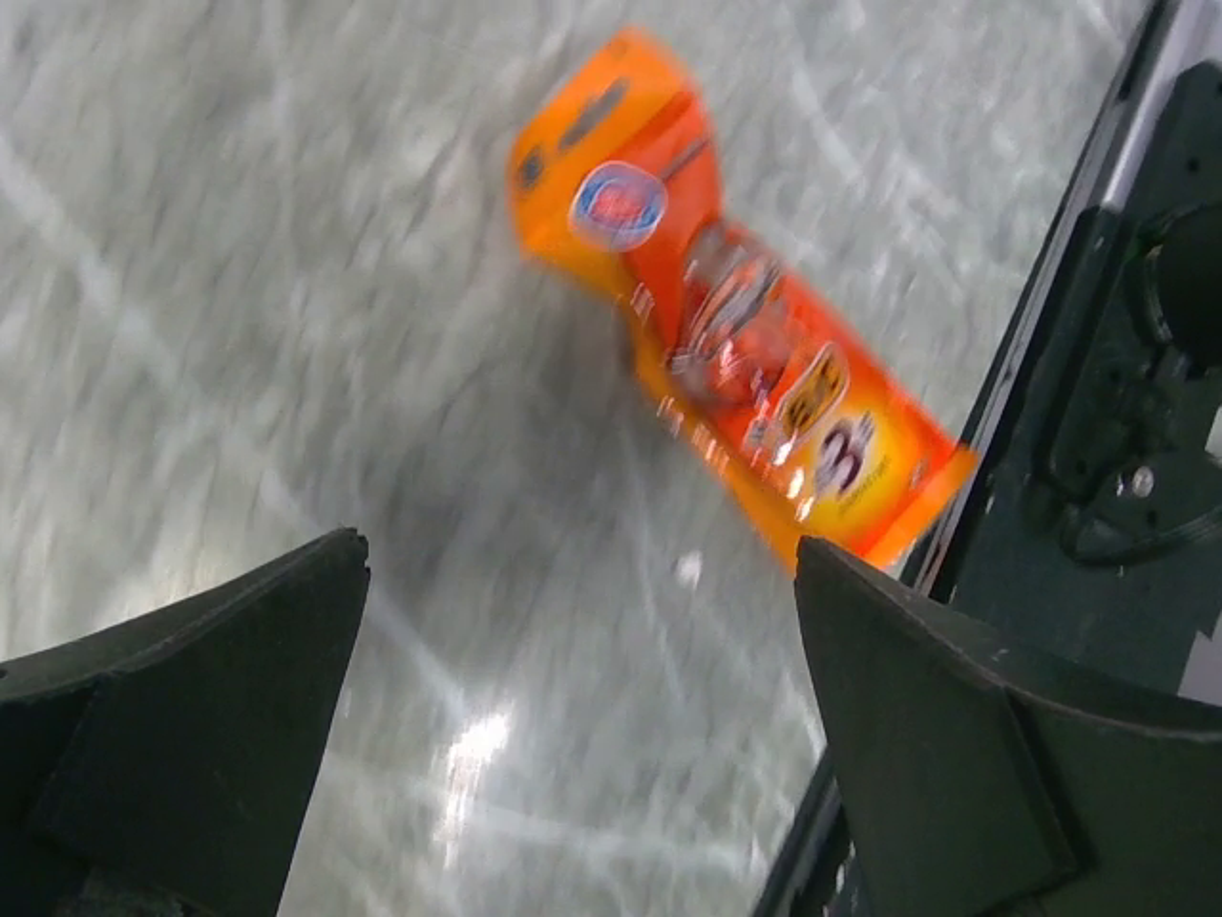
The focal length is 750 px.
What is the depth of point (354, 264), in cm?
21.3
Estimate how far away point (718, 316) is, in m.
0.22
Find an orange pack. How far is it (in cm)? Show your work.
Location: (749, 362)
Edges: (554, 97), (917, 538)
Size in pixels = √((917 - 554)² + (538 - 97)²) = 571 px
Physical size ≈ 17.4 cm
Distance = focal length × physical size / size in pixels = 750 × 17.4 / 571 = 22.9 cm
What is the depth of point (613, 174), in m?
0.21
